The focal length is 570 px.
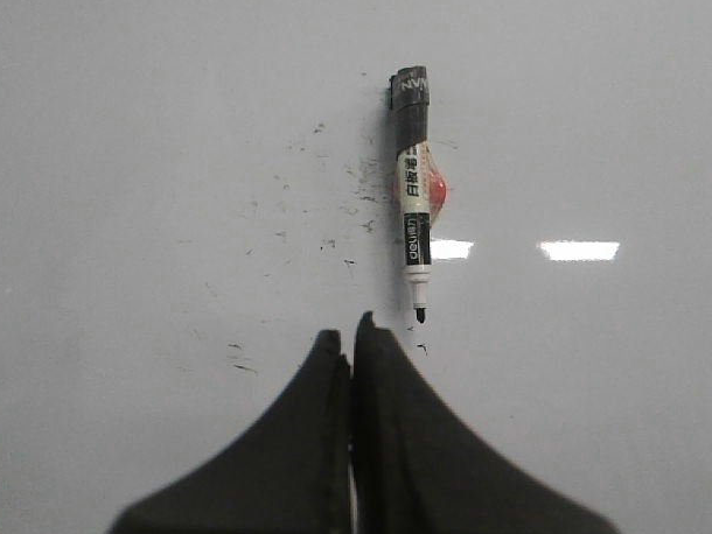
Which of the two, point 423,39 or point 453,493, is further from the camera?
point 423,39

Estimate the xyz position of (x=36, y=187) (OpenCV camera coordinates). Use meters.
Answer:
(-0.188, -0.047, 0.338)

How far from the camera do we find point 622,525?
318 mm

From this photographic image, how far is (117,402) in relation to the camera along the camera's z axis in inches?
13.09

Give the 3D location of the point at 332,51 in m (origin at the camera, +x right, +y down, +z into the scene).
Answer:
(-0.014, -0.127, 0.334)

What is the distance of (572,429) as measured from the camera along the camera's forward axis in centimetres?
32.0

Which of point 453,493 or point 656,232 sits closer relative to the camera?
point 453,493

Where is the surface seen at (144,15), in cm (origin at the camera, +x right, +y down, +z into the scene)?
(-12.7, -15.1, 34.0)

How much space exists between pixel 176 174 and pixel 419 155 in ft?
0.468

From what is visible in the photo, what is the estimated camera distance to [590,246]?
0.322m

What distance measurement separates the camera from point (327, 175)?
0.331 m

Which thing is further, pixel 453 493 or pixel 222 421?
pixel 222 421

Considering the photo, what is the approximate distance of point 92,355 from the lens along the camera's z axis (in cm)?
33.4

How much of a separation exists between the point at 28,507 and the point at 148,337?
0.383ft

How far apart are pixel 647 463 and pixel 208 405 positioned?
0.243 meters

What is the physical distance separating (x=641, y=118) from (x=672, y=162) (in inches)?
1.20

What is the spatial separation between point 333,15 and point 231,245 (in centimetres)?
14.9

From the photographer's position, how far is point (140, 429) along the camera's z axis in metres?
0.332

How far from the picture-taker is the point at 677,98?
0.323 m

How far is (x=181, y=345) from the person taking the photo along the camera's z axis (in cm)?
33.1

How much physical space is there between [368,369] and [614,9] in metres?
0.311
